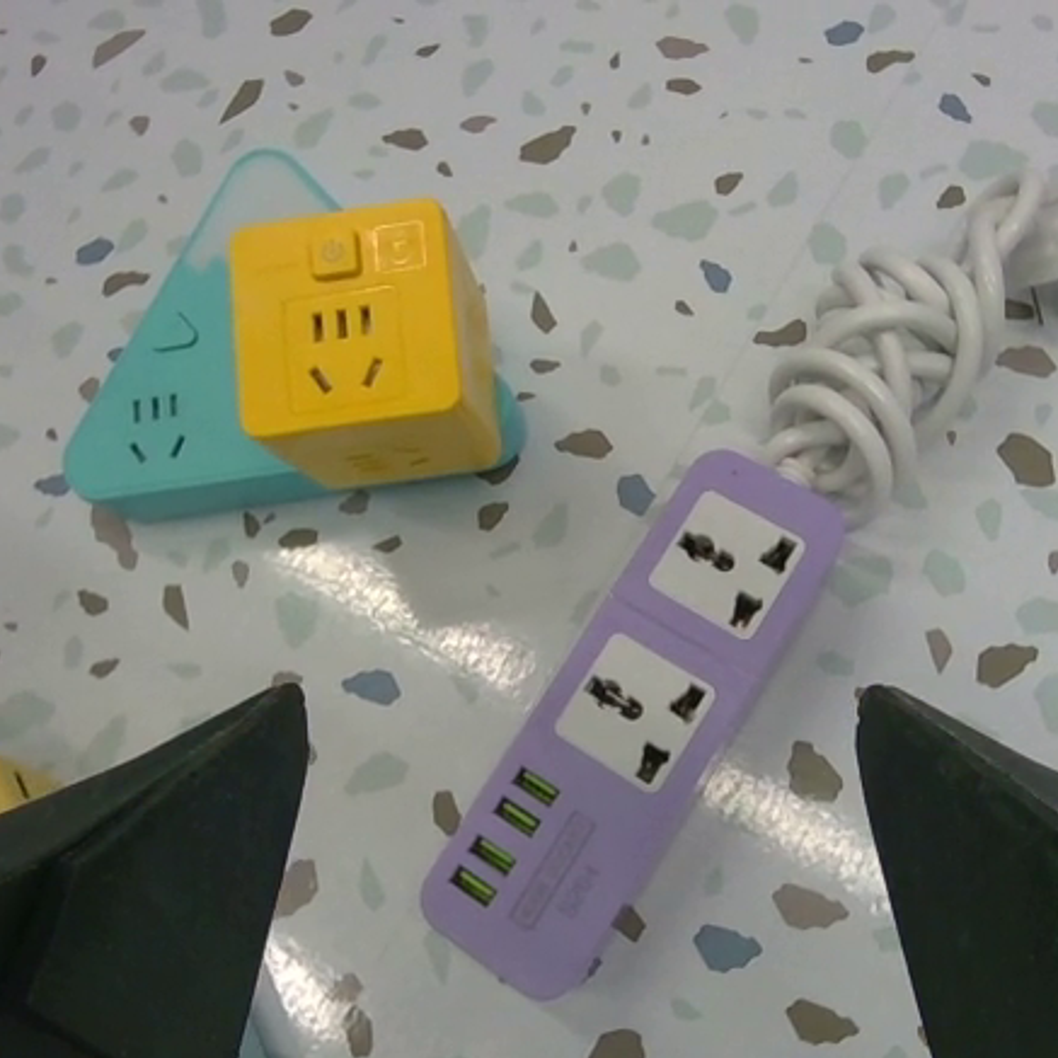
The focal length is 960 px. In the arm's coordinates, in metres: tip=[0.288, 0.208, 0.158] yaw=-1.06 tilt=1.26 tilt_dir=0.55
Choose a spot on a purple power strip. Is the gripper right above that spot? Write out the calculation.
Purple power strip: at (572, 824)
Going straight down, the gripper lands at: (632, 819)
Gap right in the image ≈ -0.016 m
Gap up in the image ≈ -0.001 m
Image right, in the arm's axes = (cos(yaw), sin(yaw)) = (cos(-1.06), sin(-1.06)) = (0.489, -0.872)
Image up, in the arm's axes = (-sin(yaw), cos(yaw)) = (0.872, 0.489)
Move = gap right · image right + gap up · image up = -0.016 · (0.489, -0.872) + (-0.001) · (0.872, 0.489) = (-0.009, 0.013) m
Target = tip + move = (0.288, 0.208) + (-0.009, 0.013) = (0.279, 0.221) m
Distance to move = √((-0.009)² + 0.013²) = 0.016 m
Lined up (within 0.02 m)? 0.016 < 0.02, so yes
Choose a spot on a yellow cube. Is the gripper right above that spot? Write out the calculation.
Yellow cube: at (361, 315)
Going straight down, the gripper lands at: (632, 819)
Gap right in the image ≈ -0.063 m
Gap up in the image ≈ 0.118 m
Image right, in the arm's axes = (cos(yaw), sin(yaw)) = (cos(-1.06), sin(-1.06)) = (0.489, -0.872)
Image up, in the arm's axes = (-sin(yaw), cos(yaw)) = (0.872, 0.489)
Move = gap right · image right + gap up · image up = -0.063 · (0.489, -0.872) + 0.118 · (0.872, 0.489) = (0.072, 0.113) m
Target = tip + move = (0.288, 0.208) + (0.072, 0.113) = (0.360, 0.321) m
Distance to move = √(0.072² + 0.113²) = 0.134 m
Lined up (within 0.02 m)? 0.134 ≥ 0.02, so no
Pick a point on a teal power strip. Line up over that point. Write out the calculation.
Teal power strip: at (163, 449)
Going straight down, the gripper lands at: (632, 819)
Gap right in the image ≈ -0.150 m
Gap up in the image ≈ 0.119 m
Image right, in the arm's axes = (cos(yaw), sin(yaw)) = (cos(-1.06), sin(-1.06)) = (0.489, -0.872)
Image up, in the arm's axes = (-sin(yaw), cos(yaw)) = (0.872, 0.489)
Move = gap right · image right + gap up · image up = -0.150 · (0.489, -0.872) + 0.119 · (0.872, 0.489) = (0.030, 0.189) m
Target = tip + move = (0.288, 0.208) + (0.030, 0.189) = (0.318, 0.397) m
Distance to move = √(0.030² + 0.189²) = 0.191 m
Lined up before moving (within 0.02 m)? 0.191 ≥ 0.02, so no
